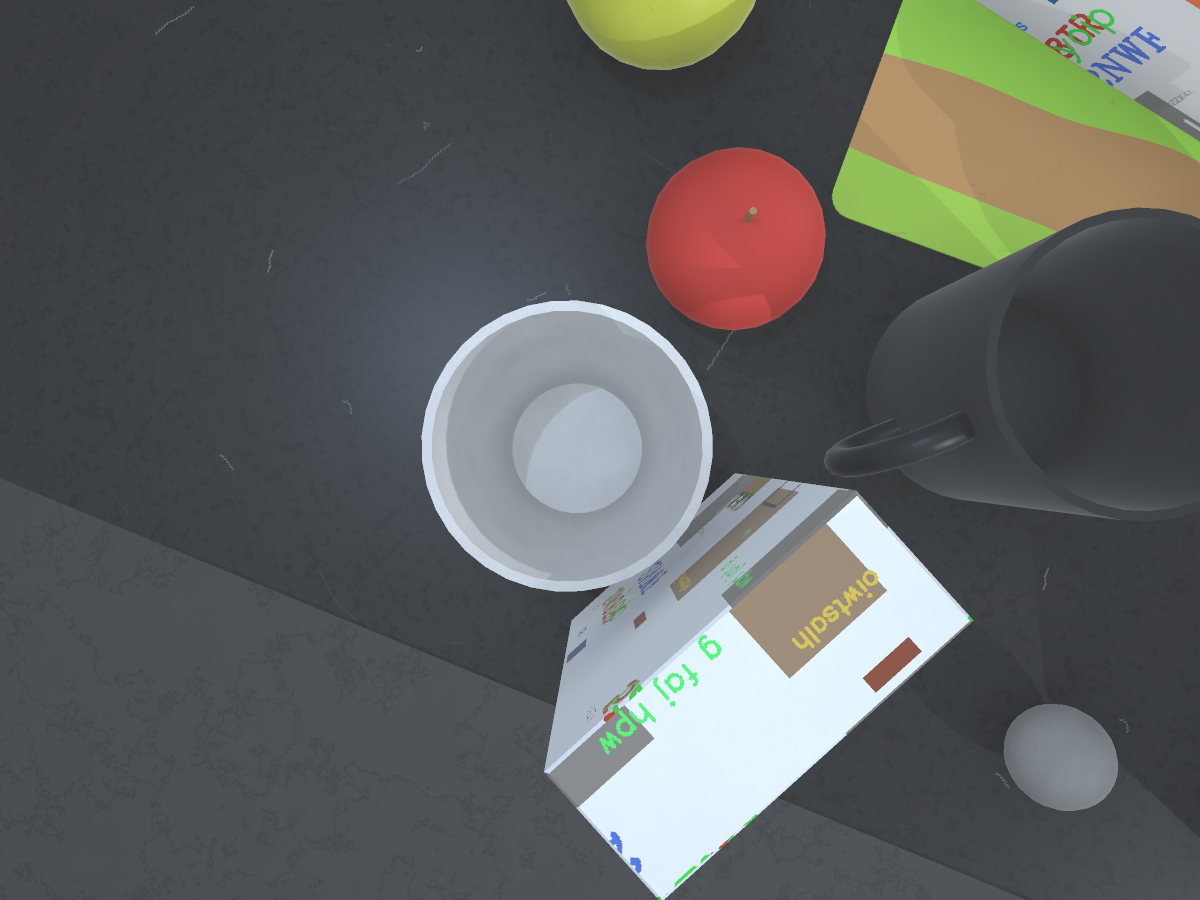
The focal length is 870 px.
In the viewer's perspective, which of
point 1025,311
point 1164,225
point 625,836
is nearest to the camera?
point 625,836

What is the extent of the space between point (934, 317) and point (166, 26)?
1.089ft

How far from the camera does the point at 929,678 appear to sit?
36.4 cm

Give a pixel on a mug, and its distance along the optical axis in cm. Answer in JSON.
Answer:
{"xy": [1059, 376], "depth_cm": 36.0}

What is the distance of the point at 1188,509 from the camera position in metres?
0.25

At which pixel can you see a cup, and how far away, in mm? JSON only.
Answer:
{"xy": [567, 446], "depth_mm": 361}

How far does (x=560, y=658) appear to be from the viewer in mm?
364

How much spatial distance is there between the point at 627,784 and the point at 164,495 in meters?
0.26

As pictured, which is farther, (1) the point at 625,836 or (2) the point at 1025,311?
(2) the point at 1025,311

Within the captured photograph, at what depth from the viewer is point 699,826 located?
189mm

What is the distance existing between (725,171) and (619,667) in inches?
7.11

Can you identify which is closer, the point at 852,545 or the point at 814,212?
the point at 852,545

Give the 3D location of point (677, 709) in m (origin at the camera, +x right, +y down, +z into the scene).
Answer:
(0.017, 0.056, 0.189)

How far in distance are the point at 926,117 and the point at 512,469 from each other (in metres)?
0.23

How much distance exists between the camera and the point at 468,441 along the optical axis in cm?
29.4

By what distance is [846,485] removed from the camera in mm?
364

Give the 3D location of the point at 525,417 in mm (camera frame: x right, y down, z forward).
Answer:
(-31, -13, 361)

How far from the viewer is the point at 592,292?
0.36 metres

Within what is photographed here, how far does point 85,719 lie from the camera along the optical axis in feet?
4.24
